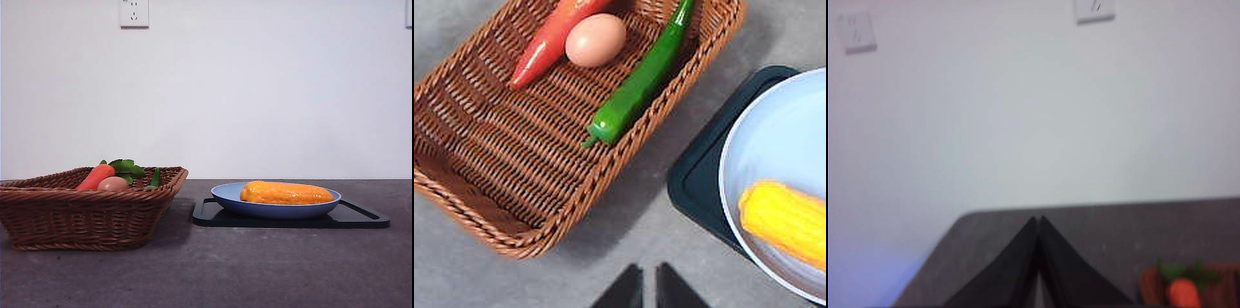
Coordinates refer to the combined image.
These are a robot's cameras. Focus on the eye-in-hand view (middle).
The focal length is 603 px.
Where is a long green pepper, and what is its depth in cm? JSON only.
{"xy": [641, 78], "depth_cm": 51.0}
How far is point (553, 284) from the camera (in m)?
0.462
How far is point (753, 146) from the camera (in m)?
0.480
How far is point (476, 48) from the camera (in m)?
0.529
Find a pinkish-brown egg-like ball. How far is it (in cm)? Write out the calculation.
Position in the image: (595, 42)
Endpoints: (566, 40), (625, 40)
Size in pixels = 625 - 566 = 59 px
Real size ~ 5.2 cm
Depth = focal length * real size / size in pixels = 603 * 5.2 / 59 = 53.1 cm
